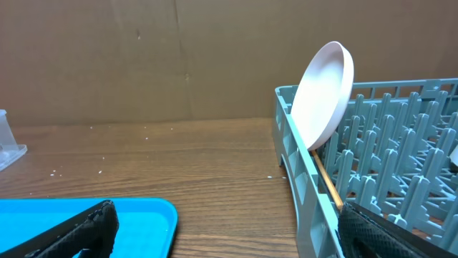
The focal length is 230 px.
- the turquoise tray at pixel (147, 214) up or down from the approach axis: down
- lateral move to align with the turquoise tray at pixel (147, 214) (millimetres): left by 120
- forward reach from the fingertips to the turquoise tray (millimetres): 186
